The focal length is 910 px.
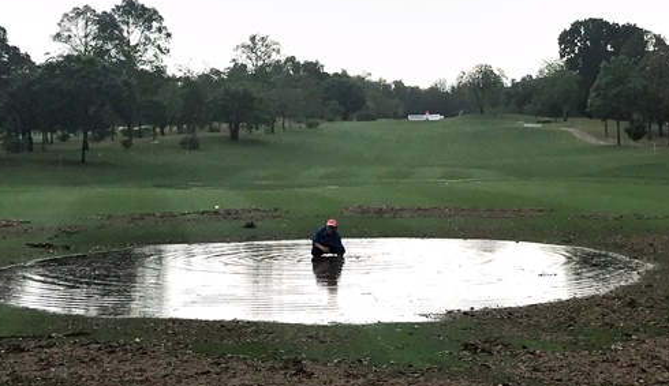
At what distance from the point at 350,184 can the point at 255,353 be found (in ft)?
140

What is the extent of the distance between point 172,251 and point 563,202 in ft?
63.5

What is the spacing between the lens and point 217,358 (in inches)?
570

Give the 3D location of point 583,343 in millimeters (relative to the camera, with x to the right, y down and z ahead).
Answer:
(4226, 2547, 15468)

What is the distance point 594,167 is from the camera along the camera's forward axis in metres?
77.8

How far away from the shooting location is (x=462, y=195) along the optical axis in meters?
43.6

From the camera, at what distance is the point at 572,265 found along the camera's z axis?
25361 millimetres

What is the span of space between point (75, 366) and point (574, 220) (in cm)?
2563

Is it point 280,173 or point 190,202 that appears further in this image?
point 280,173

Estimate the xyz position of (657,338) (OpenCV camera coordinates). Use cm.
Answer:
(558, 253, 1576)

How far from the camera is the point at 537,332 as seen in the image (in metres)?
16.4

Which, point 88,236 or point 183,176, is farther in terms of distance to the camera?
point 183,176

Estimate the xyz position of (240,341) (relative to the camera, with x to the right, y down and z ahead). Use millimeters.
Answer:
(-1594, 2538, 15615)

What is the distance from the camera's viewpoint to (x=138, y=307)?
19.2 metres

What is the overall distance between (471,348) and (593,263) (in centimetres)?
1180

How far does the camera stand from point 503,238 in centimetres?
3193

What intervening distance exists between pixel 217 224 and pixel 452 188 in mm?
16174

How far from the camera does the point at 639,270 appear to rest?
79.6ft

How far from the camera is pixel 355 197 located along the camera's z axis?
43.5 meters

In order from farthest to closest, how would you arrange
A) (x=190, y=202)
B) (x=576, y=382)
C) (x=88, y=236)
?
(x=190, y=202), (x=88, y=236), (x=576, y=382)

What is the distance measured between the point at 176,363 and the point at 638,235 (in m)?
22.0

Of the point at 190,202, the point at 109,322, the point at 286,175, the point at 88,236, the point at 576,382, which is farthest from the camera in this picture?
the point at 286,175
